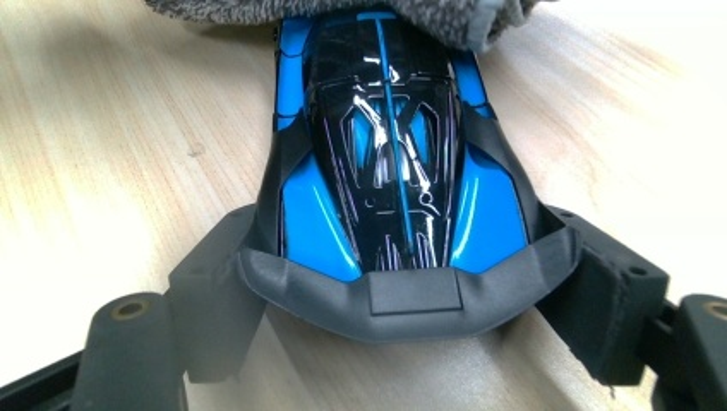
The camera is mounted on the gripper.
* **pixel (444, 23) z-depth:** 8 cm
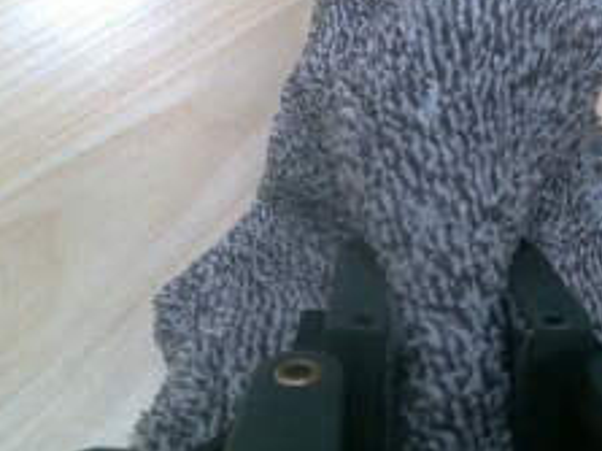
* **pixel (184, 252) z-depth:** 15 cm
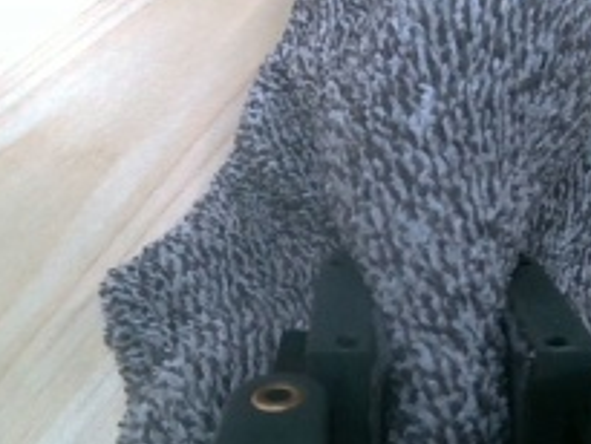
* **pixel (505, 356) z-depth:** 8 cm
